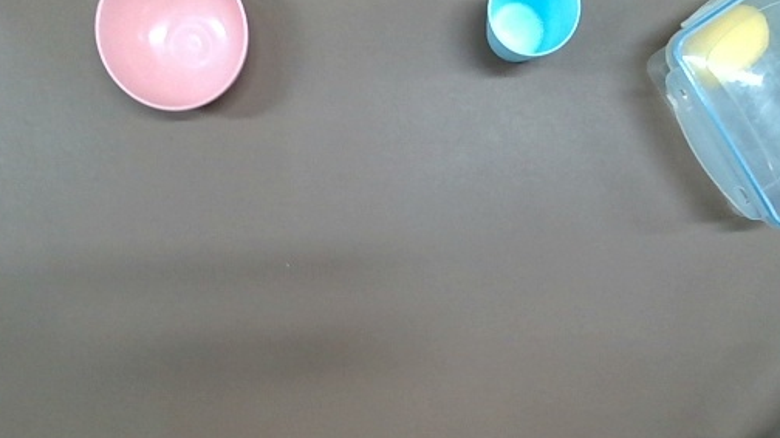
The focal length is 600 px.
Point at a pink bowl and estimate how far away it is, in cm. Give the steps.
Position in the image: (169, 30)
Endpoints: (96, 30), (248, 30)
Span in the image = 248 − 96 = 152 px
Real span ≈ 13.4 cm
Depth = focal length × real span ÷ span in the image = 600 × 13.4 ÷ 152 = 52.9 cm
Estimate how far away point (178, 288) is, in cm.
60.2
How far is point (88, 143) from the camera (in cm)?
58.3
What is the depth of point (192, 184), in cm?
58.8
